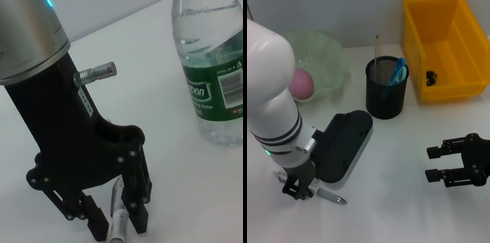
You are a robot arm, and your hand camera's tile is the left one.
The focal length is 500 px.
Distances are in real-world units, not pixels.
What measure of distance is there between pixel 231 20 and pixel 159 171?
0.483 feet

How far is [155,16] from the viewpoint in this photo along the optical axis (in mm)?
871

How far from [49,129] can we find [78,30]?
0.589 metres

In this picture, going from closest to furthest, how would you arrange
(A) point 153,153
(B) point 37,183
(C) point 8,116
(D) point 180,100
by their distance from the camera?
1. (B) point 37,183
2. (A) point 153,153
3. (D) point 180,100
4. (C) point 8,116

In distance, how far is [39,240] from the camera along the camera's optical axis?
43.0cm

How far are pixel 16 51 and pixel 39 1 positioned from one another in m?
0.031

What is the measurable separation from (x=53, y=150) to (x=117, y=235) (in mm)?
96

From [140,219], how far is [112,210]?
0.048 metres

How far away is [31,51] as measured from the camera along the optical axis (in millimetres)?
276

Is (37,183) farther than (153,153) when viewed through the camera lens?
No

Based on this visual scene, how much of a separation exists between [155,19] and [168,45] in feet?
0.451

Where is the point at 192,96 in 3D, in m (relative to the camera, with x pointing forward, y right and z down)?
(0.453, 0.062, -0.022)

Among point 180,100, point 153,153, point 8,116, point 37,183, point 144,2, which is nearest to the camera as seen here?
point 37,183

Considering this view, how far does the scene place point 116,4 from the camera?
90.0 cm

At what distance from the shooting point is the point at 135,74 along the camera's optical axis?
67.6 cm

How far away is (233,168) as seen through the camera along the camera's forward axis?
1.431ft

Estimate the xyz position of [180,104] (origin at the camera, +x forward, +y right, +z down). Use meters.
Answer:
(0.564, 0.065, -0.019)

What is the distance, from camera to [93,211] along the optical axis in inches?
15.26

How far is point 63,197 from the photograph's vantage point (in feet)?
1.191

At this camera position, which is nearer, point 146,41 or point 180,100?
point 180,100

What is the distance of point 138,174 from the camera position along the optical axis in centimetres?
34.9

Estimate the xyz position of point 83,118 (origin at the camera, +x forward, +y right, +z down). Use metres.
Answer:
(0.321, -0.024, -0.002)

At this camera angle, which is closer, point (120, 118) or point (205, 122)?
point (205, 122)
